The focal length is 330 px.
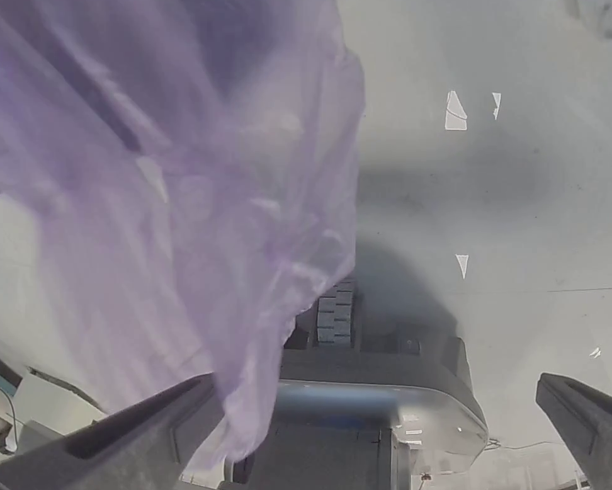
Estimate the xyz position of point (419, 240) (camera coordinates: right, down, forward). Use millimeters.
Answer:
(172, -6, 481)

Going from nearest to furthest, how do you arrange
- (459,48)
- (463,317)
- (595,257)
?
(459,48), (595,257), (463,317)

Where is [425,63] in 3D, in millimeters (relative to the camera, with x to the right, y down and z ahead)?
(123, -200, 310)

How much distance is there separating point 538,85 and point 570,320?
0.53 m

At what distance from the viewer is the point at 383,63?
0.32m

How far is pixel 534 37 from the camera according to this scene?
25.2cm

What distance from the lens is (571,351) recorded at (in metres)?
0.62

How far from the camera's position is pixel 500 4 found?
243mm

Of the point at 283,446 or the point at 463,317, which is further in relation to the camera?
the point at 463,317

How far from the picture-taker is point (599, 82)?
0.833 ft

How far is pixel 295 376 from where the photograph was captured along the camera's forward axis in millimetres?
421

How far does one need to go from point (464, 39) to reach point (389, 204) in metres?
0.24

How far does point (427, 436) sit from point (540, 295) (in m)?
0.33

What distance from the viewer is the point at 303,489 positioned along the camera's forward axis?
1.005 feet

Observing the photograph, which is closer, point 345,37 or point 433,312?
point 345,37

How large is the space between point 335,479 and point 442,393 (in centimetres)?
18.3

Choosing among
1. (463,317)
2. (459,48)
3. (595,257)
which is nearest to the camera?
(459,48)

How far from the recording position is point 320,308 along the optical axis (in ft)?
1.61

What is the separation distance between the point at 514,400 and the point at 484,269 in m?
0.67

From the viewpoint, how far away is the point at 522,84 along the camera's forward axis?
291 mm

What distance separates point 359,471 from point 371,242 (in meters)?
0.32

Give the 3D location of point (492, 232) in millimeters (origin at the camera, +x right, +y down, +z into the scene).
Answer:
(279, -18, 439)
